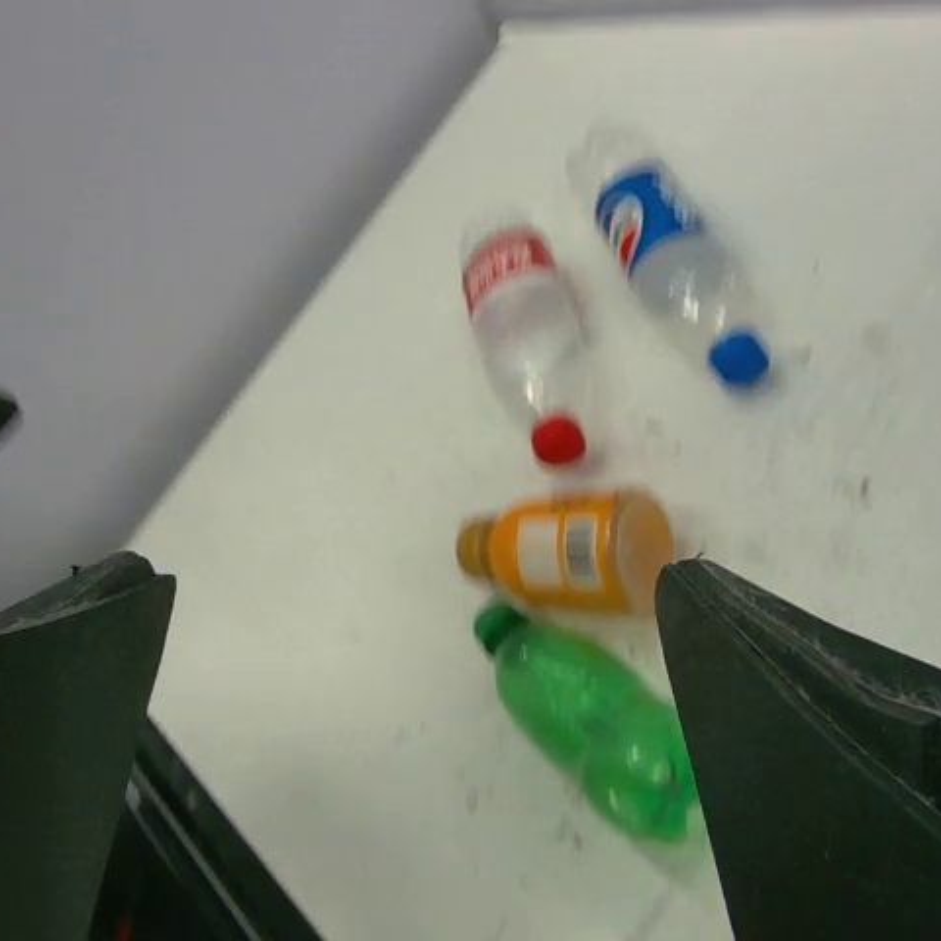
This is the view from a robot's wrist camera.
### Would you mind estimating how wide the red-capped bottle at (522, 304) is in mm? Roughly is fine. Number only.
68

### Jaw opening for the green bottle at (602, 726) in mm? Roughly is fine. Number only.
57

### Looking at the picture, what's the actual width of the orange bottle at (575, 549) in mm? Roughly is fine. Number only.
59

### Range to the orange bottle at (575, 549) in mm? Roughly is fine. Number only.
425

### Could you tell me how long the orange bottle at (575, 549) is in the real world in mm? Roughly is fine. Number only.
122

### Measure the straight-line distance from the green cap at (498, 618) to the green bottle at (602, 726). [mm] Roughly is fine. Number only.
99

